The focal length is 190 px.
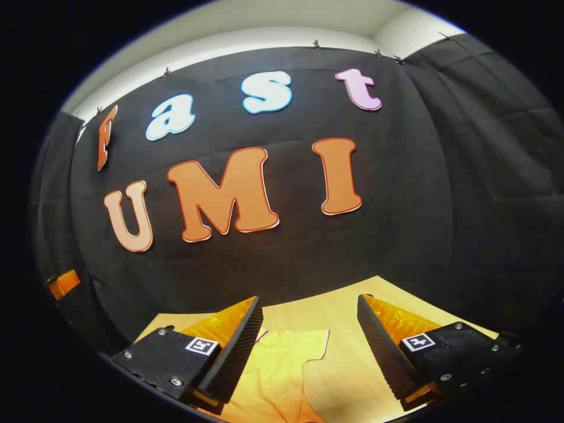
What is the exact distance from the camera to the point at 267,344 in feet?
1.46

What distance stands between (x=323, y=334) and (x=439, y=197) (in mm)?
751

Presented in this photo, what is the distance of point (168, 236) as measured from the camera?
61.7 cm

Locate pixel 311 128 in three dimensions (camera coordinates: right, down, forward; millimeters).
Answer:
(101, -346, 626)

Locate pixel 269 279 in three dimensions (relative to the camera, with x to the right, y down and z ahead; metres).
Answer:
(-0.054, 0.297, 0.679)

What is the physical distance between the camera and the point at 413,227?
25.27 inches

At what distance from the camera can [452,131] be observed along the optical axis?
0.47 metres

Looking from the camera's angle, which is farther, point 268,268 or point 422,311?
point 268,268

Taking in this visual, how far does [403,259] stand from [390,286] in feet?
0.52

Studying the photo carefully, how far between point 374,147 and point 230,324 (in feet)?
2.58

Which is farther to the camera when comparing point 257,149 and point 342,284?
point 342,284

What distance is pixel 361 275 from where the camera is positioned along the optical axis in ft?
2.36

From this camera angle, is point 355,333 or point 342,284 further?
point 342,284

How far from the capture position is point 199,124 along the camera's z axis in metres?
0.58

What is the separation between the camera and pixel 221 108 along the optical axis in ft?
1.93

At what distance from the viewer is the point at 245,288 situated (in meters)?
0.68

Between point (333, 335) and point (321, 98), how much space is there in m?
0.95

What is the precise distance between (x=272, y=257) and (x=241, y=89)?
749 millimetres

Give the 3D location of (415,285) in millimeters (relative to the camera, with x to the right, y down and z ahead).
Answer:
(603, 390, 639)

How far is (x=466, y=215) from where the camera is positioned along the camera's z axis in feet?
1.59

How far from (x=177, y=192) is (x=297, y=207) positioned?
43.5cm
